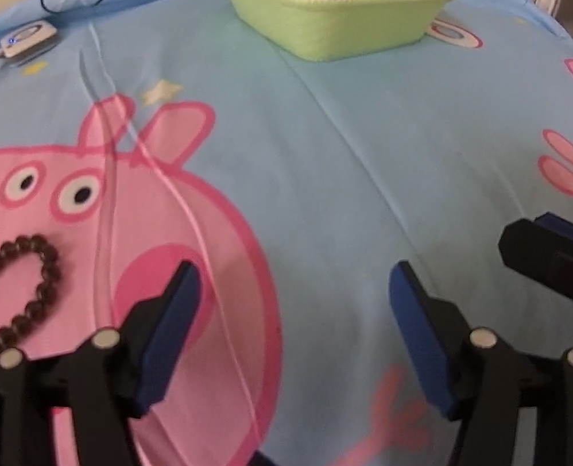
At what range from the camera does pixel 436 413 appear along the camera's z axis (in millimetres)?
108

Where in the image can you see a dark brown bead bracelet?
[5,299]

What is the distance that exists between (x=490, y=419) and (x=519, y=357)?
0.076 ft

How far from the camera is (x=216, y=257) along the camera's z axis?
0.142 m

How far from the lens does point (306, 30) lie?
0.206 metres

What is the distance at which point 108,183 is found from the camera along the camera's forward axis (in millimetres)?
160

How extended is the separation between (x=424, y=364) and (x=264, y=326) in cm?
6.1

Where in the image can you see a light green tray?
(334, 8)

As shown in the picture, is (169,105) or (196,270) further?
(169,105)

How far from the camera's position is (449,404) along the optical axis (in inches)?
2.62

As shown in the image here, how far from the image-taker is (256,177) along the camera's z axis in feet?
0.545

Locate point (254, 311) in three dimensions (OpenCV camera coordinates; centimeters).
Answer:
(-1.2, 2.9, 13.0)

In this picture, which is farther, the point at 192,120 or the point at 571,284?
the point at 192,120

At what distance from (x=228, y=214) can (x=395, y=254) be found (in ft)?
0.243

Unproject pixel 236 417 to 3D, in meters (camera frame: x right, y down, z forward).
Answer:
(-0.017, 0.062, 0.107)

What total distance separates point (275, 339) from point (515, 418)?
0.281ft

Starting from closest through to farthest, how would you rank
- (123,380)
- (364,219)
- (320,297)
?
(123,380) < (320,297) < (364,219)

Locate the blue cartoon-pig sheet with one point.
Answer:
(317,143)

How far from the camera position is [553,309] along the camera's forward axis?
12.9 centimetres

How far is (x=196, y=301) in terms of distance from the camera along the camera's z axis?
0.367 feet
